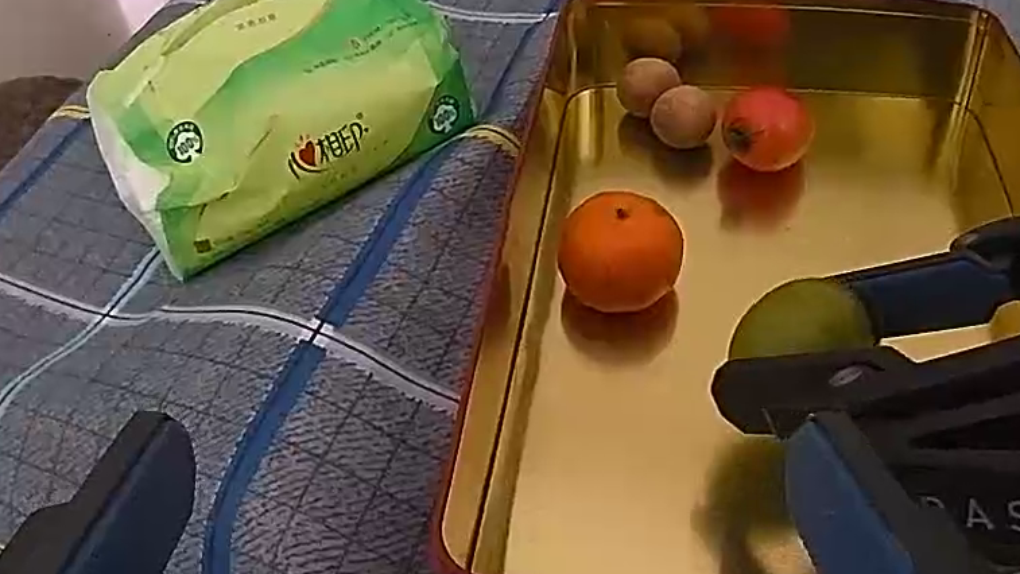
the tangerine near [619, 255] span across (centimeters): 3.7
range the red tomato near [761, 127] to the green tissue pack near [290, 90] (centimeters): 16.7
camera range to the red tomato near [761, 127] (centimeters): 28.0
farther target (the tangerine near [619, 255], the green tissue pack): green tissue pack
